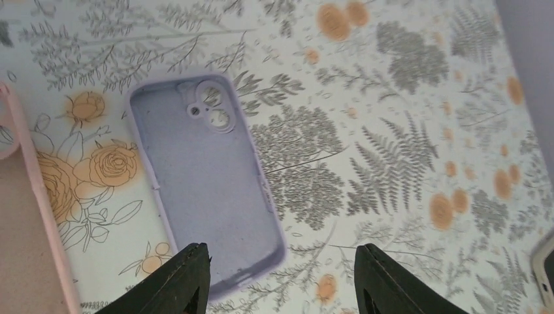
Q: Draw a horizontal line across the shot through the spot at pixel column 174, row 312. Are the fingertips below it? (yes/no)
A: No.
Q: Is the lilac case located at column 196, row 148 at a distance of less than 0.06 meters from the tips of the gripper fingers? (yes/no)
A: no
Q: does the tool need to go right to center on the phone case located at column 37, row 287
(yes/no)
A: no
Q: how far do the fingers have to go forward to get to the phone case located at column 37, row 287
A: 3.2 centimeters more.
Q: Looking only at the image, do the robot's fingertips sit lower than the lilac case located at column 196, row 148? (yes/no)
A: Yes.
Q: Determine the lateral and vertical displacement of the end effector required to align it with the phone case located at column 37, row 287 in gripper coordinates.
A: Move 13.0 centimeters left and 5.4 centimeters down.
